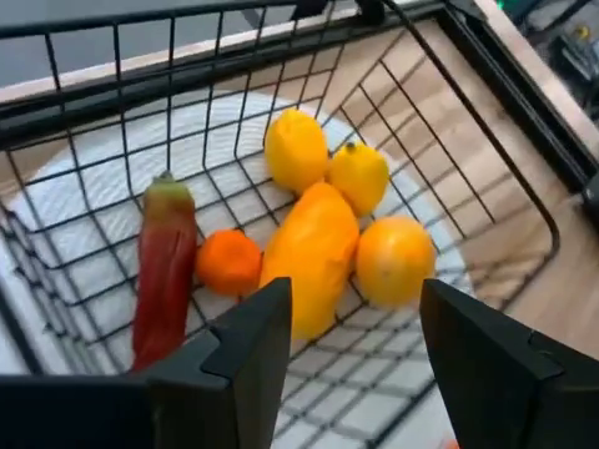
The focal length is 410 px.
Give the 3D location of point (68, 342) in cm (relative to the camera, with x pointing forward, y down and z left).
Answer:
(24.2, 6.8, 13.4)

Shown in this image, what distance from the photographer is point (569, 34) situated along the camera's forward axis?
2.173 meters

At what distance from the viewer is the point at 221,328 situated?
0.248ft

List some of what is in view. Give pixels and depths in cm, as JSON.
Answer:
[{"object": "mango", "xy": [313, 255], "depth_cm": 26.3}, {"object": "red chili", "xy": [165, 270], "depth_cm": 23.8}, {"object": "orange", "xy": [396, 260], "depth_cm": 26.6}]

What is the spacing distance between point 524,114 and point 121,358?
0.538 metres

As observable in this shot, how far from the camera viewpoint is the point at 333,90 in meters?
0.408

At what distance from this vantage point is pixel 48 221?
26.2 cm

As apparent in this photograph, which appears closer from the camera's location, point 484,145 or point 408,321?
point 408,321

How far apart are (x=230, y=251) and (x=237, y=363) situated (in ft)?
0.663

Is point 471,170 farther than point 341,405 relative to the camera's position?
Yes

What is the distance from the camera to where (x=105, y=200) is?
0.281 metres

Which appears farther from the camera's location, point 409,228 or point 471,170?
point 471,170

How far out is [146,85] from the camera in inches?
12.61

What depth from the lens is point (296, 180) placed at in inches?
12.43

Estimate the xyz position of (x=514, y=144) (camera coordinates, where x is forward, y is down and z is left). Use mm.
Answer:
(504, -104, -279)

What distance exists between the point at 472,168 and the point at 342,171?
20.8cm

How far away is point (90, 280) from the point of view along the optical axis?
25.8 centimetres

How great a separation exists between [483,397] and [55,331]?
0.790ft
